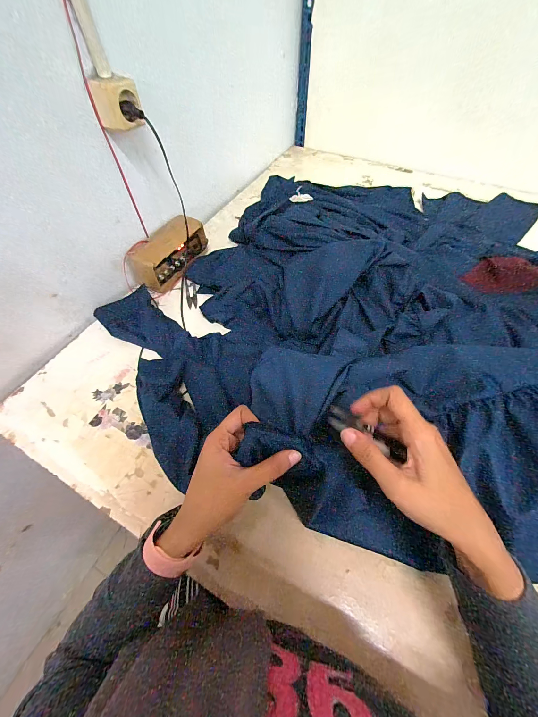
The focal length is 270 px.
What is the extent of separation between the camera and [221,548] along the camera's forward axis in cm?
36.2

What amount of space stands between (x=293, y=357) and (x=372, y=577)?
31.7 centimetres

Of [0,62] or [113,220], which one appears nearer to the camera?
[0,62]

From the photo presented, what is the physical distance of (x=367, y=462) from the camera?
0.230 m

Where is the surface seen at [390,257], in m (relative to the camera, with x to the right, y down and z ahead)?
(0.227, -0.189, 0.506)

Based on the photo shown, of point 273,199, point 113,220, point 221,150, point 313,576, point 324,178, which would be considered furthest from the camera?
point 324,178

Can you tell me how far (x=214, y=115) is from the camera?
68.7cm

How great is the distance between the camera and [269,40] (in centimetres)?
71.0

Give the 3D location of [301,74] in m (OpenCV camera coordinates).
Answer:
(0.102, -0.881, 0.840)

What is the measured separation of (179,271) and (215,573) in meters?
0.566

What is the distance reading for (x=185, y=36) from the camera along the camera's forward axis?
56.6 cm

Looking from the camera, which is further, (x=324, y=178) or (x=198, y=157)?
(x=324, y=178)

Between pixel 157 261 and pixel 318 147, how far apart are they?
786mm

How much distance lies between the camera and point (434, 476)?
217 mm

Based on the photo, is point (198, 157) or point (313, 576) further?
point (198, 157)

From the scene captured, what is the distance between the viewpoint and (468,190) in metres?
0.801

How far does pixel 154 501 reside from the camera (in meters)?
0.399

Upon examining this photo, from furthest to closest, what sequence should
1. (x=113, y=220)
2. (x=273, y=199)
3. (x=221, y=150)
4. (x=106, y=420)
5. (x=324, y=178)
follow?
(x=324, y=178), (x=221, y=150), (x=273, y=199), (x=113, y=220), (x=106, y=420)

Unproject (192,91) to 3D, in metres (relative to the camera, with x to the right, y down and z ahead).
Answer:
(-0.174, -0.612, 0.620)

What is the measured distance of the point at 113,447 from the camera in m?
0.439

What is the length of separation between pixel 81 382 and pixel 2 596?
0.625 m

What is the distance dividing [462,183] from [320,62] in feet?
1.832

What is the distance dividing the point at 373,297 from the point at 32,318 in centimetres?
59.8
